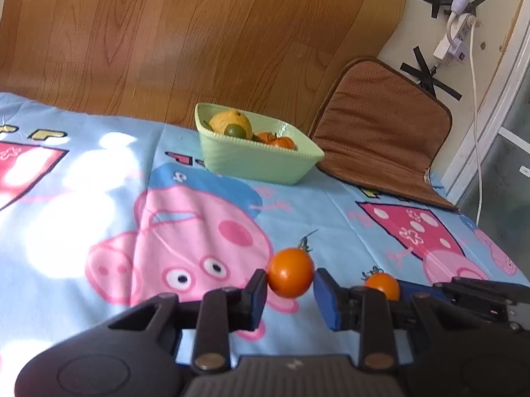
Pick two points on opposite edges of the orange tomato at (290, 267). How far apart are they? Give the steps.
Physical span ≈ 2.8 cm
Edges: (290, 247), (290, 298)
Span in the image = 298 − 247 = 51 px
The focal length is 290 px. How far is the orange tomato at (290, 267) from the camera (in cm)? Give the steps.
Depth = focal length × physical span ÷ span in the image = 290 × 2.8 ÷ 51 = 15.9 cm
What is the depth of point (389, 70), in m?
0.522
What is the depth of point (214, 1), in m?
0.360
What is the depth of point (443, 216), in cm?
53.4
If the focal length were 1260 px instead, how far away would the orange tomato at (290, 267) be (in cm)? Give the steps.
Depth = focal length × physical span ÷ span in the image = 1260 × 2.8 ÷ 51 = 69.2 cm
